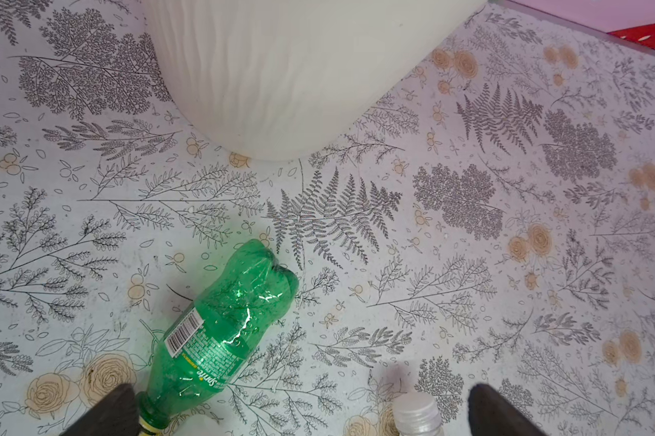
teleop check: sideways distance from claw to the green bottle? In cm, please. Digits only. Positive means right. -6.2
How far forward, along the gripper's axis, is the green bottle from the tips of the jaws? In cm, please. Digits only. 12.1
